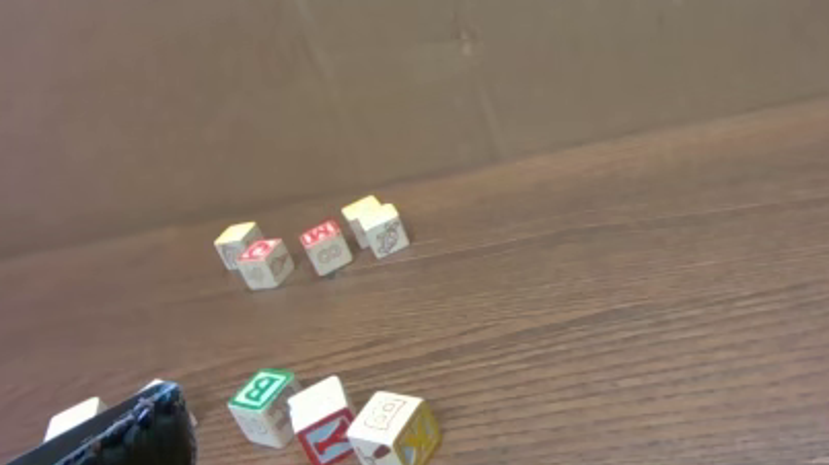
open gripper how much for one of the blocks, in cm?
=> 3.2 centimeters.
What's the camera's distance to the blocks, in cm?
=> 34.8 centimeters.
